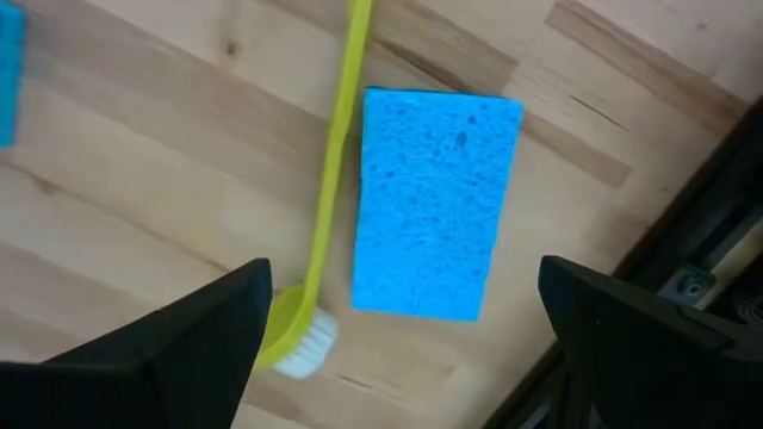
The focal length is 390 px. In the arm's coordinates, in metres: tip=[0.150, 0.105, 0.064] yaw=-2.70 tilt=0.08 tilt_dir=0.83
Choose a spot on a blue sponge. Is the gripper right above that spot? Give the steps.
Blue sponge: pixel (438, 135)
Where the gripper would land: (414, 200)
Offset right in the picture ~ 0.007 m
Offset up in the picture ~ 0.027 m
Picture right, in the arm's axes = (cos(yaw), sin(yaw)) = (cos(-2.70), sin(-2.70)) = (-0.904, -0.427)
Picture up, in the arm's axes = (-sin(yaw), cos(yaw)) = (0.427, -0.904)
Move = offset right * picture right + offset up * picture up = 0.007 * (-0.904, -0.427) + 0.027 * (0.427, -0.904) = (0.005, -0.027) m
Goal = tip + move = (0.150, 0.105) + (0.005, -0.027) = (0.155, 0.078) m
Distance to move = sqrt(0.005**2 + (-0.027)**2) = 0.027 m
Lined up (within 0.02 m)? 0.027 >= 0.02, so no
